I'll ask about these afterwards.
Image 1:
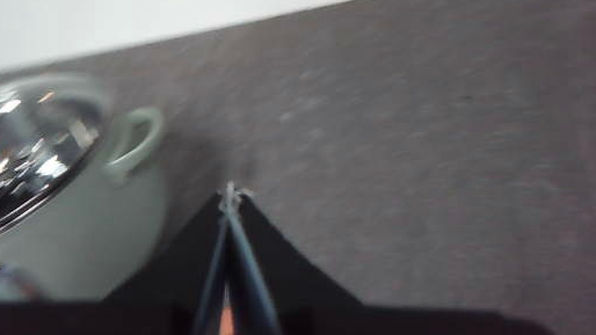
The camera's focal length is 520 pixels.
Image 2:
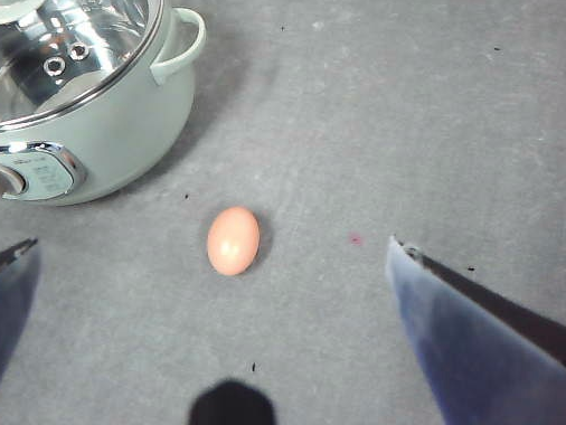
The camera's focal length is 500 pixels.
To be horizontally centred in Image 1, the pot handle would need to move right.
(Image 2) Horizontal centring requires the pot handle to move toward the right.
